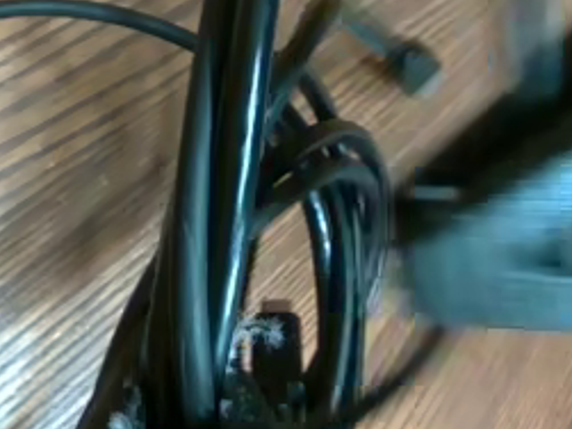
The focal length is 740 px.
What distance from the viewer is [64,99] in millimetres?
178

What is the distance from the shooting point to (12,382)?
0.18 metres

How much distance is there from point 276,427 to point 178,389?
0.46 inches

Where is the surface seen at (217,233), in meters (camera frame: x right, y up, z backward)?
(-0.008, -0.002, -0.083)

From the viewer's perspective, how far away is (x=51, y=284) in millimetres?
183

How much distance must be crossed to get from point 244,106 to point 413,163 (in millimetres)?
220

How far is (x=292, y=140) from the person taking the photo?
133mm

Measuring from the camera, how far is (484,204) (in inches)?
3.95

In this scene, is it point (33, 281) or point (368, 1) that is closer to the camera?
point (33, 281)

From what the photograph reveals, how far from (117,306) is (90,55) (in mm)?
67

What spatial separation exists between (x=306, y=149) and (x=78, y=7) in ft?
0.26

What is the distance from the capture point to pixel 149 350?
8.4 centimetres

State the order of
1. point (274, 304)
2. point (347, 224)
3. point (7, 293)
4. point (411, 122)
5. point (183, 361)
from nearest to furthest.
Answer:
point (183, 361), point (347, 224), point (7, 293), point (274, 304), point (411, 122)

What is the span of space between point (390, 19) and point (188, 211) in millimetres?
210

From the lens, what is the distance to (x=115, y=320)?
0.20m

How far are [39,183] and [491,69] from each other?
0.22 meters

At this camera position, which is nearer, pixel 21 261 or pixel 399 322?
pixel 21 261

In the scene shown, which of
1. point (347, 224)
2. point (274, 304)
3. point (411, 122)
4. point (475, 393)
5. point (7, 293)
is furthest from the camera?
point (475, 393)

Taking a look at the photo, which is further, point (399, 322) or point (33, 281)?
point (399, 322)

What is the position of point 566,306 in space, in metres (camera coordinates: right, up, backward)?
(0.038, -0.012, -0.109)

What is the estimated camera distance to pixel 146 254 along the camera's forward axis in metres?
0.20

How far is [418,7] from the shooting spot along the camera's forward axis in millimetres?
286

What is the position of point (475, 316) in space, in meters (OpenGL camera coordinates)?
(0.026, -0.014, -0.109)
